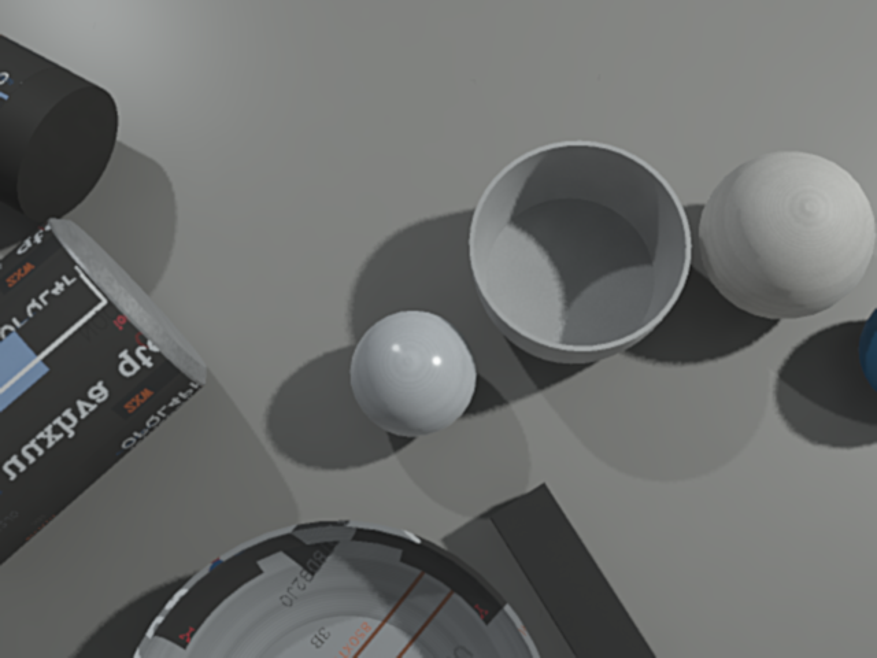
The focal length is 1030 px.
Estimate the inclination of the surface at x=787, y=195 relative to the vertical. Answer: about 74 deg
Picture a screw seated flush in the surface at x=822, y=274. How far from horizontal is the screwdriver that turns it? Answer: about 43 deg
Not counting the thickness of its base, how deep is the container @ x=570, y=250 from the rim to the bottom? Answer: about 40 millimeters
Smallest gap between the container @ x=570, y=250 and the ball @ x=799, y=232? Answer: about 7 millimeters
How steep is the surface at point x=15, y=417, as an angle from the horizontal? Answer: about 30 deg
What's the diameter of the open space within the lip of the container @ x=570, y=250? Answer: about 69 millimeters
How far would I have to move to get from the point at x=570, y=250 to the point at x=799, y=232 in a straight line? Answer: about 85 millimeters
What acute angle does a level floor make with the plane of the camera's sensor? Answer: about 14 deg
